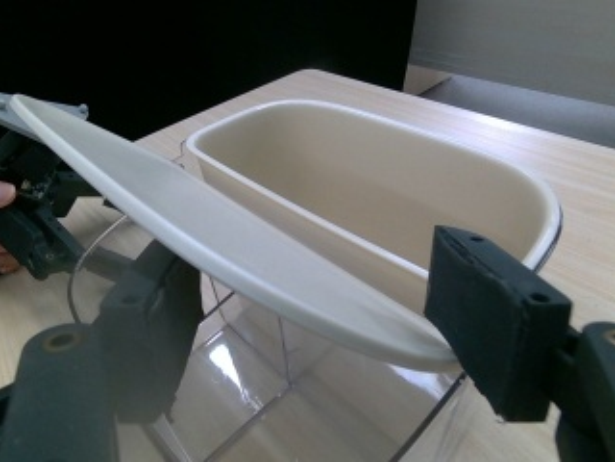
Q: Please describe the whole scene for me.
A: An open cream tub sits in a clear plastic holder on a pale wood-grain table, with a matching lid tilted in front of it. Dark gripper jaws reach in from the bottom, and another dark mechanism holds the lid's far end at the left, where a bit of a hand is visible. Behind the table is a black area and a grey surface.
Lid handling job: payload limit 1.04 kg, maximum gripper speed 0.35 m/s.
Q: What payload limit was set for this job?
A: The payload limit is 1.04 kg.
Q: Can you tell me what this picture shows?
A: It shows dark gripper jaws near a tilted cream lid and an open cream tub on a light wooden table.
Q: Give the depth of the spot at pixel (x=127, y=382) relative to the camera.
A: Maybe 7.0 cm.
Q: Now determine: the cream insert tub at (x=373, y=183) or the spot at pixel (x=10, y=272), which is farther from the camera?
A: The spot at pixel (x=10, y=272) lies farther out.
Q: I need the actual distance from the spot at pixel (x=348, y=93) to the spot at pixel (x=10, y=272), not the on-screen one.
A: Around 45.2 cm.
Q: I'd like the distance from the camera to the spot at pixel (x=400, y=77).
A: It's roughly 164.6 cm from the lens.
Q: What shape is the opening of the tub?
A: It is a long oval with rounded ends.
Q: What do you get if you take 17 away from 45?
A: It's 28.
